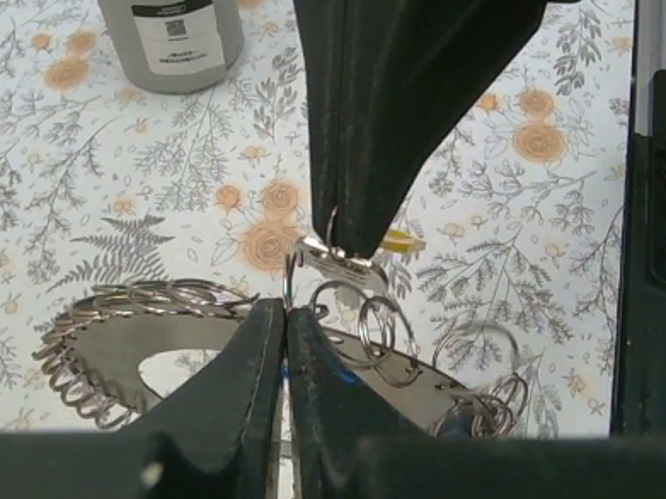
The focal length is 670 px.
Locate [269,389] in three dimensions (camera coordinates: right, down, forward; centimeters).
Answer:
(-0.9, 2.0, 9.5)

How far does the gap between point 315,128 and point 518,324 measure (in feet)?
1.08

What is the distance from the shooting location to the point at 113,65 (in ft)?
1.90

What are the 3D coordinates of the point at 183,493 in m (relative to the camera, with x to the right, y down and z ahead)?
(-0.009, 0.014, 0.038)

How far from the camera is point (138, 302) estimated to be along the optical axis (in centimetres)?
16.7

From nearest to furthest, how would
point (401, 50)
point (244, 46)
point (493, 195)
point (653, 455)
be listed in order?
point (653, 455) < point (401, 50) < point (493, 195) < point (244, 46)

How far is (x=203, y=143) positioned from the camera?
0.53 metres

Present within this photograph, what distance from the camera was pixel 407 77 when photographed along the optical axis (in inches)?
5.58

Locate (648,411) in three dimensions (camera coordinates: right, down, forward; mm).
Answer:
(189, 97, 412)

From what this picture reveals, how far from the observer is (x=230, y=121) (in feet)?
1.78

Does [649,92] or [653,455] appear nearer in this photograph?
[653,455]

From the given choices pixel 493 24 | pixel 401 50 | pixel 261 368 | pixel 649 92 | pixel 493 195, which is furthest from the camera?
pixel 649 92

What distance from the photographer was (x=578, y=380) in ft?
1.39

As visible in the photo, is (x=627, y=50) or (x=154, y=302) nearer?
(x=154, y=302)

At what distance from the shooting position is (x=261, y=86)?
1.842 ft

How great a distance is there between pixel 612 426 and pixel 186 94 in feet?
1.32

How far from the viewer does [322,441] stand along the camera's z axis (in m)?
0.07

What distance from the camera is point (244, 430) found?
78 mm

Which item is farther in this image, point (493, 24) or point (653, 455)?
point (493, 24)

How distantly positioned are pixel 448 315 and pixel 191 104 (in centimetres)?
27.5

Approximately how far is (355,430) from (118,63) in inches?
22.39

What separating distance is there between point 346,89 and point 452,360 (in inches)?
12.47

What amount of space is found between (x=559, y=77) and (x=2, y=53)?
1.619ft
